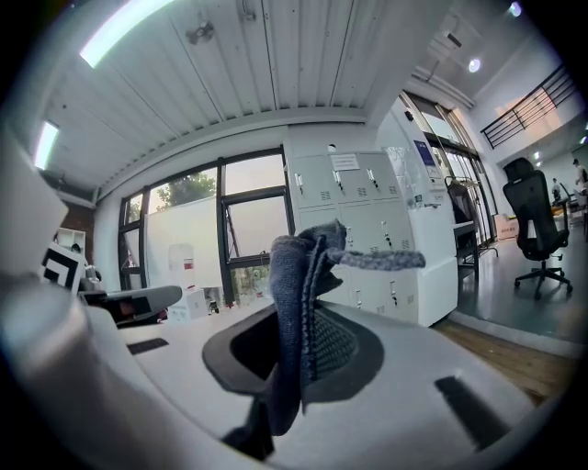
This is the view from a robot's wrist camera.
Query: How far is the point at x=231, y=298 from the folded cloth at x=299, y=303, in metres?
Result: 1.88
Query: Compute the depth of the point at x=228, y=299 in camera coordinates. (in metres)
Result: 1.53
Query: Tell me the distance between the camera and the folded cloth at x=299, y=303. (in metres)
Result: 0.08
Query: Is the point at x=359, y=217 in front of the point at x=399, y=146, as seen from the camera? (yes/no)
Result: Yes
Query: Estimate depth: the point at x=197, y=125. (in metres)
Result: 1.39
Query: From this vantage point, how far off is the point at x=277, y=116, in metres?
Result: 1.46
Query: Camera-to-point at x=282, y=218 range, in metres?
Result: 1.82
